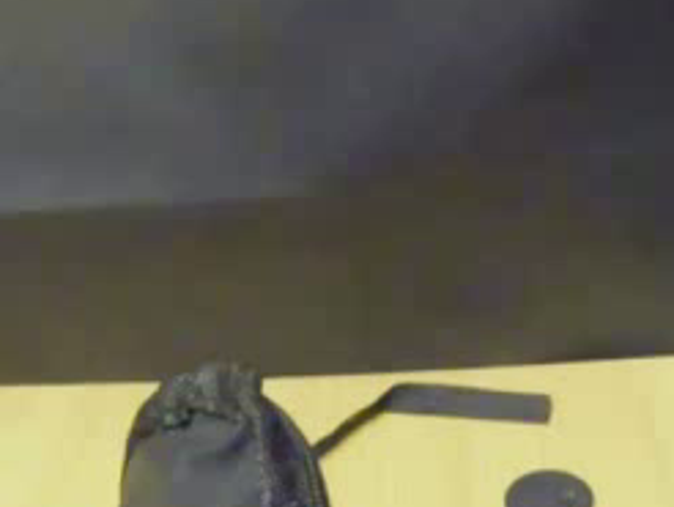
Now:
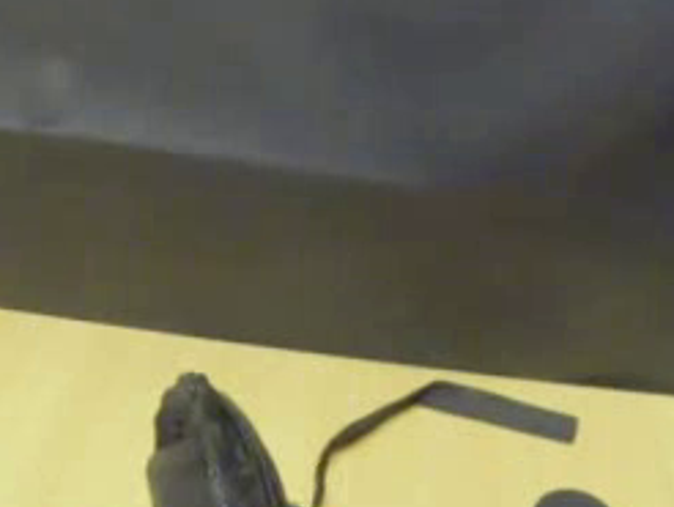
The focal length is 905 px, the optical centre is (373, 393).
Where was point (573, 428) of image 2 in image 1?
[547, 408]
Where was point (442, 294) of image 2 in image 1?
[387, 295]
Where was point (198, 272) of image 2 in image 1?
[150, 319]
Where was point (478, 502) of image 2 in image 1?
[445, 498]
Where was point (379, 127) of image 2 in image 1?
[265, 143]
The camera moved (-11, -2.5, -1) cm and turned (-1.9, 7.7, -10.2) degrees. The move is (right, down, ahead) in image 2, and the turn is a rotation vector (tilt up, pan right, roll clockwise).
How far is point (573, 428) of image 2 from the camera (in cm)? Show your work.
Same point in image 1: (547, 408)
Lens distortion: small
Without the rotation = (547, 408) rotated by (1.9, -7.7, 10.2) degrees = (421, 397)
Shift in x = 421 - 573 = -152 px
Pixels from centre = 421 - 373 = 48 px
Depth = (focal length × move right - pixels from centre × move ahead) / shift = (905 × (-11) - 48 × (-1)) / (-152) = (-9955 - (-48)) / (-152) = -9907 / (-152) = 65.2 cm
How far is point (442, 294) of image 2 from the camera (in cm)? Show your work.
Same point in image 1: (387, 295)
Lens distortion: too large to triangulate
Estimated depth ≈ 63.8 cm
